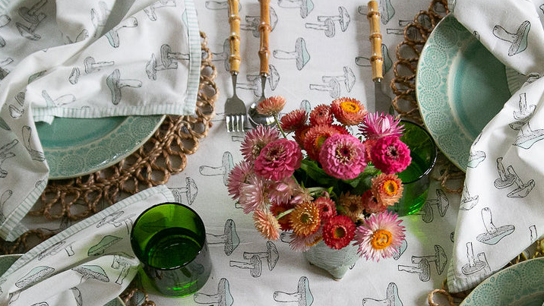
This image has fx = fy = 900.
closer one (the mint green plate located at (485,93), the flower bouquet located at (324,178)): flower bouquet
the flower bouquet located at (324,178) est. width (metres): 0.16
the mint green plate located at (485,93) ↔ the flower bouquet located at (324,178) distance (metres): 0.31
